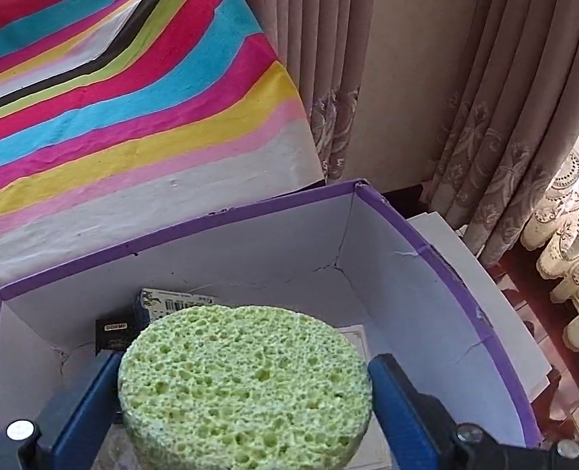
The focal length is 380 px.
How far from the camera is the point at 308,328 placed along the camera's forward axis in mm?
126

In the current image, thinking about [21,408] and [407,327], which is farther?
[407,327]

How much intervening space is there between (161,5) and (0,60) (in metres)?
0.366

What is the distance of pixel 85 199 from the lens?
271 millimetres

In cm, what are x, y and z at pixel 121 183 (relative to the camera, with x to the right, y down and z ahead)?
(-13.7, -4.4, 28.4)

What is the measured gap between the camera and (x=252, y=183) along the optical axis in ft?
0.953

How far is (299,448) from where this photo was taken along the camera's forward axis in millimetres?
84

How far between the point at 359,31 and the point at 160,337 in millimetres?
661

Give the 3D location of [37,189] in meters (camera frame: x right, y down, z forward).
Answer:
(-0.222, -0.044, 0.277)

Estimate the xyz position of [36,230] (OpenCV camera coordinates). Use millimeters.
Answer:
(-197, -6, 246)

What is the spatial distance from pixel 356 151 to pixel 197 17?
0.567 meters

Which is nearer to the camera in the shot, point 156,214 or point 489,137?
point 156,214

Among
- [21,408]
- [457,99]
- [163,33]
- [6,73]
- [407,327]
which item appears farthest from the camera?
[457,99]

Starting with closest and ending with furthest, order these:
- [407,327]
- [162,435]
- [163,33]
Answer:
1. [162,435]
2. [407,327]
3. [163,33]

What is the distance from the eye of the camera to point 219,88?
36.2 centimetres

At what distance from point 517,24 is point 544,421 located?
1.008 meters

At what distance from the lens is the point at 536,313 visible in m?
0.933

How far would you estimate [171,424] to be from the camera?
84 millimetres

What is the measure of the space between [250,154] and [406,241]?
0.146m

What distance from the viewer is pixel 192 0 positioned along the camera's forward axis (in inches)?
14.76

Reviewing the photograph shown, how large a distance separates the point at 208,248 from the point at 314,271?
0.408 ft

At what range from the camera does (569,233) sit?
0.764m

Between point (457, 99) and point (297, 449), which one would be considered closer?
point (297, 449)
